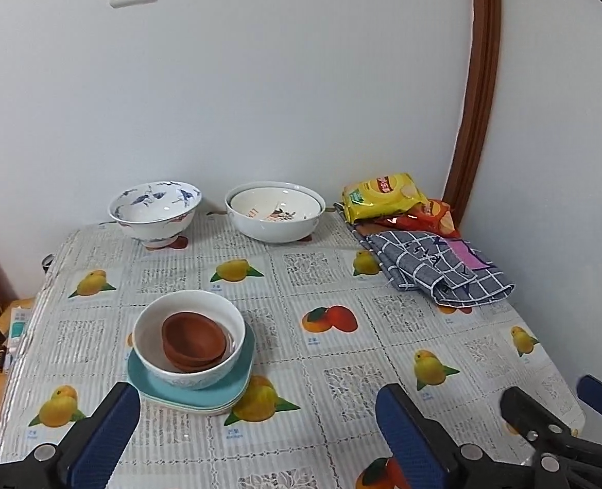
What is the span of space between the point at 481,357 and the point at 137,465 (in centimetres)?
49.2

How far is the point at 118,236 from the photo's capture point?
0.570m

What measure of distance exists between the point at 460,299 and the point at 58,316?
0.667 meters

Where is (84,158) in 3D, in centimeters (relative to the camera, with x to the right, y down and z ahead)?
(-44.2, -20.4, 53.9)

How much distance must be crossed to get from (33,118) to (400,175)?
807 mm

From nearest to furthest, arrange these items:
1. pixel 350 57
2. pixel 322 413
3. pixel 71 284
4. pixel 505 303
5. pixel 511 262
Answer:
pixel 322 413, pixel 71 284, pixel 505 303, pixel 350 57, pixel 511 262

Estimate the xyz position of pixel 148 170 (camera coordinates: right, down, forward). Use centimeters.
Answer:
(-31.3, -16.8, 60.3)

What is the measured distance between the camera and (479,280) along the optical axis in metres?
0.549

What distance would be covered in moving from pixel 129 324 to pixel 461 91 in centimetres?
91.6

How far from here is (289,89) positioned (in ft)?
2.007

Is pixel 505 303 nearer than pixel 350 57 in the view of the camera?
Yes

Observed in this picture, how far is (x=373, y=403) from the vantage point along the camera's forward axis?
336 mm

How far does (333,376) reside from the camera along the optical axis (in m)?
0.366

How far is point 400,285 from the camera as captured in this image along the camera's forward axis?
51.2cm

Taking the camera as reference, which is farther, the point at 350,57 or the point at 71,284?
the point at 350,57

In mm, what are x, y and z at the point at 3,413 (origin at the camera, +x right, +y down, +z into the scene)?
(-370, 194, 218)

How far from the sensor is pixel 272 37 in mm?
542

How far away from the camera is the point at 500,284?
522 mm

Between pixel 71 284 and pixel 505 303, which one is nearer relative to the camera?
pixel 71 284

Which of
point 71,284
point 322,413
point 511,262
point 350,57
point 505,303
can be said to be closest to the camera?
point 322,413

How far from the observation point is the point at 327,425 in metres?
0.308

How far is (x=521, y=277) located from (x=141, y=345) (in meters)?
0.795

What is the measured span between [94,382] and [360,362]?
0.344 meters
